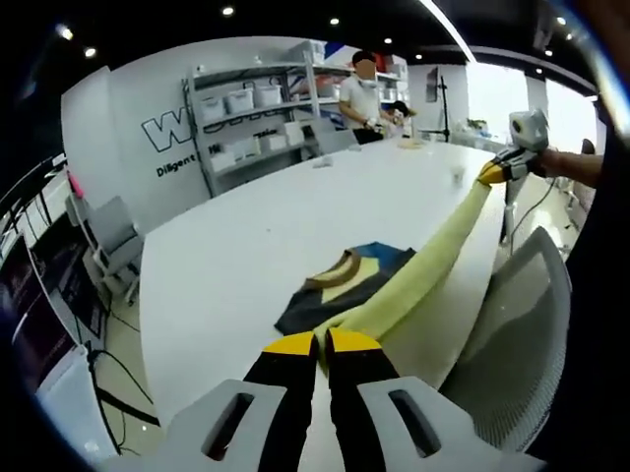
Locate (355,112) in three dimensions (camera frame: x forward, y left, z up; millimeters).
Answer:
(1665, -339, 1135)

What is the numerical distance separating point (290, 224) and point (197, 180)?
89.90 inches

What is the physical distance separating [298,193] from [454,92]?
561.8 cm

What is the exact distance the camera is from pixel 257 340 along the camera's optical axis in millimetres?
324

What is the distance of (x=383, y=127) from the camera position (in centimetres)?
173.4

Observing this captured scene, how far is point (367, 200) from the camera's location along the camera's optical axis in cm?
72.0

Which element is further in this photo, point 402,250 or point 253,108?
point 253,108

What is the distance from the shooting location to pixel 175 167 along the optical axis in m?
2.022

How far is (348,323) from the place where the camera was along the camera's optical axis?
4.86 inches

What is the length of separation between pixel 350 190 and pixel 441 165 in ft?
2.083

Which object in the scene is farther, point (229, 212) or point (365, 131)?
point (365, 131)

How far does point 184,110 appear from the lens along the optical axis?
183.0 centimetres

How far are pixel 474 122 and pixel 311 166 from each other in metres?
3.632

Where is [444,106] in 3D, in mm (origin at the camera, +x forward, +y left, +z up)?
(1607, -1333, 1374)

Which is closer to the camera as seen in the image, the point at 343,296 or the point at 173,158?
the point at 343,296

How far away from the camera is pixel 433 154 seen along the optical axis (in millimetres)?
1210

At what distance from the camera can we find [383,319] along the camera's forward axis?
0.411 feet

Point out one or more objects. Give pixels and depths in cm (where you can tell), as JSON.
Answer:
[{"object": "white table", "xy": [226, 256], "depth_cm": 55.4}, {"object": "garment", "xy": [413, 270], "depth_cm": 14.8}, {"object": "white wall", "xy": [148, 128]}]
